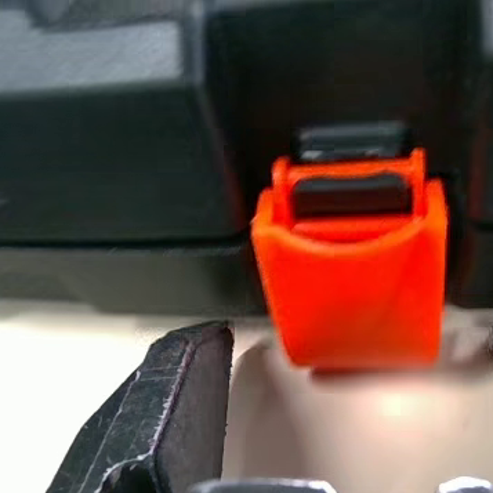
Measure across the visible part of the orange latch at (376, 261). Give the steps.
Real size ≈ 2.7 cm
Opposite edges: (259, 269), (445, 257)
Size in the image = √((445 − 259)² + (269 − 257)²) = 186 px
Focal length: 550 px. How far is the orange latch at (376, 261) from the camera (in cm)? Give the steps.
Depth = focal length × real size / size in the image = 550 × 2.7 / 186 = 8.0 cm
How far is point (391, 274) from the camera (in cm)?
8.0
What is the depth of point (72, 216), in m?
0.08
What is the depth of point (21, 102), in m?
0.07
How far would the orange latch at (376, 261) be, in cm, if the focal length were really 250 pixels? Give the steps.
Depth = focal length × real size / size in the image = 250 × 2.7 / 186 = 3.6 cm
